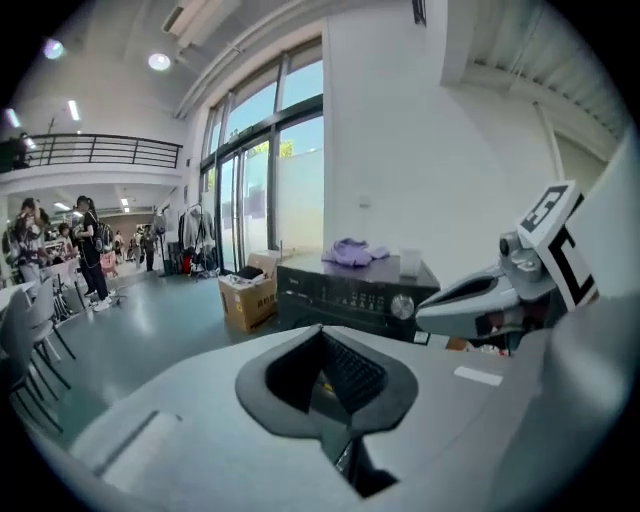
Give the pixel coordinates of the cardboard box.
<248, 297>
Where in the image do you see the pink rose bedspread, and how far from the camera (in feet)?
Not visible.
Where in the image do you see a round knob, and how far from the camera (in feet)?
<402, 306>, 1.2 feet
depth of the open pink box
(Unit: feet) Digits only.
No open pink box in view.
